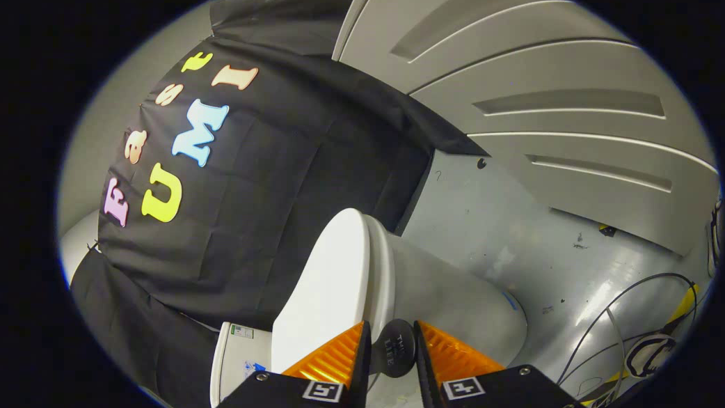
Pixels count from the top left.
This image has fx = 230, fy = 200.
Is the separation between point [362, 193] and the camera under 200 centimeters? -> Yes
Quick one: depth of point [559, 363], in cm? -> 17.7
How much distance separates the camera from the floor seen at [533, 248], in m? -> 0.390
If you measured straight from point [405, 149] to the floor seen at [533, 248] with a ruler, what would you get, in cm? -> 88.2
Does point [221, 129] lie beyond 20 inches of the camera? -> Yes
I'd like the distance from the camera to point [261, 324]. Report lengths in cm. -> 103.3
